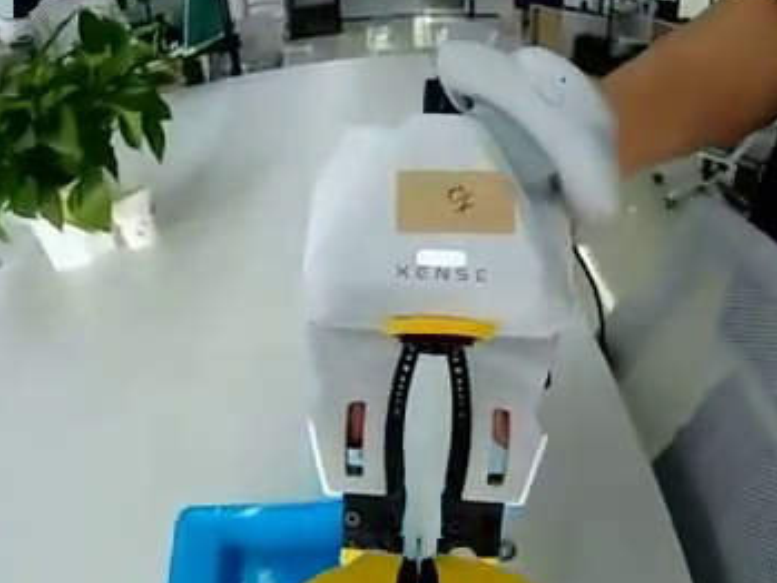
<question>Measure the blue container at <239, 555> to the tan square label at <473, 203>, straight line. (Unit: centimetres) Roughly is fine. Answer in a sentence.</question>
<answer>The tan square label at <473, 203> lies at a distance from the blue container at <239, 555> of about 27cm.</answer>
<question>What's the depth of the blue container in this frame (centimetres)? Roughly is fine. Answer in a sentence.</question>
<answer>The estimated depth of the blue container from the camera is 27cm.</answer>
